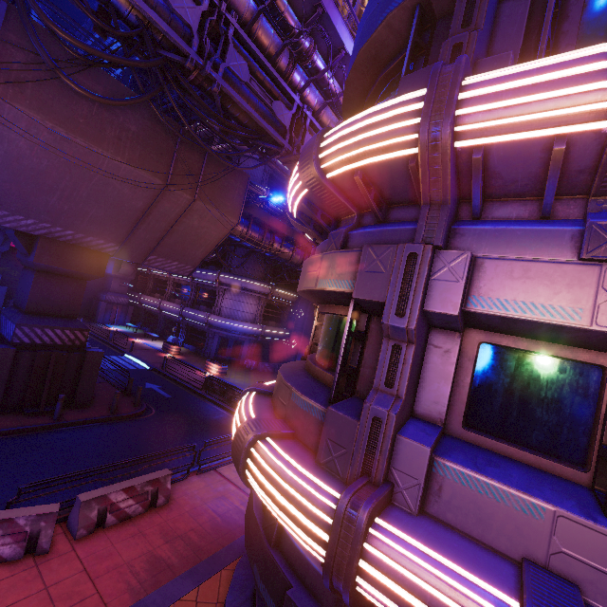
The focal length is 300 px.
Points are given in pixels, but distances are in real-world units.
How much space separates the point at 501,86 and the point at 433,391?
3368 millimetres

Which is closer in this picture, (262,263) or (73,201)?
(73,201)

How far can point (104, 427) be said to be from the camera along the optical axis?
13.5 meters

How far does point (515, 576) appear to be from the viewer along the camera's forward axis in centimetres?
274

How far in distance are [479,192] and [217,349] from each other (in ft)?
105

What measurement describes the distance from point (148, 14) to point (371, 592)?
13433 mm

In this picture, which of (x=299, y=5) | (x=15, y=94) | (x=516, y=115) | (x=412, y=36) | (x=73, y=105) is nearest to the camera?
(x=516, y=115)

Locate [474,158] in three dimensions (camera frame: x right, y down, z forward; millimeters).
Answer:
(1801, -1522, 3193)

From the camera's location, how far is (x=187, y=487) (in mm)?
10406

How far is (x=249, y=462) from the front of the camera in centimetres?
424

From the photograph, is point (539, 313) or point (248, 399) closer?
point (539, 313)

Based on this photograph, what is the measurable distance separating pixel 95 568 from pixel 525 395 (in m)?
9.38

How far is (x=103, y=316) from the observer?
1531 inches

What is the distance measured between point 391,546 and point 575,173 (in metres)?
4.05

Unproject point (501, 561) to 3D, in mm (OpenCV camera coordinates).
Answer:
(1892, 2464, 2904)

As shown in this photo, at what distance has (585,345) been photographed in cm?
321

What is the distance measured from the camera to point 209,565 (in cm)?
754

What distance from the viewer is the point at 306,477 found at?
3.63 metres

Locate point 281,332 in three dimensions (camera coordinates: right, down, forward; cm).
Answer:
(-264, 343, 3597)

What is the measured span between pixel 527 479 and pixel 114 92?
15.7 m

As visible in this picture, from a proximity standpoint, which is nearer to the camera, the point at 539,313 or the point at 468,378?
the point at 539,313

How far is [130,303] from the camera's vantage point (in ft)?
140

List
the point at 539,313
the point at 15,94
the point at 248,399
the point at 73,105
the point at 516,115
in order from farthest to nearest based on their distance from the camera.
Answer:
the point at 73,105 → the point at 15,94 → the point at 248,399 → the point at 539,313 → the point at 516,115
